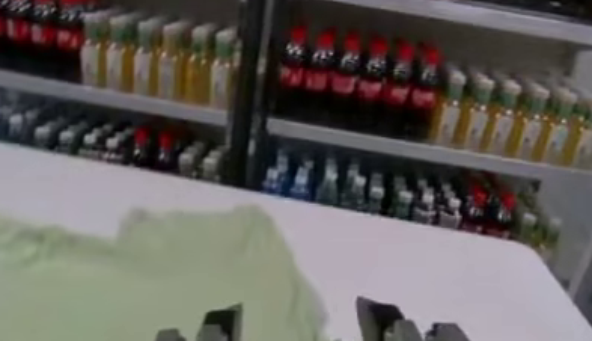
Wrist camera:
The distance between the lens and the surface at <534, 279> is 55.3 centimetres.
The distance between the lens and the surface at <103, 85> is 137.9 centimetres.
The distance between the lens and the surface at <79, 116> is 161.1 centimetres.
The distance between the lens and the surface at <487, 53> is 157.3 centimetres.
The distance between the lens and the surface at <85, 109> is 162.3 centimetres.
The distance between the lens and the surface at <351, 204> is 138.6 centimetres.
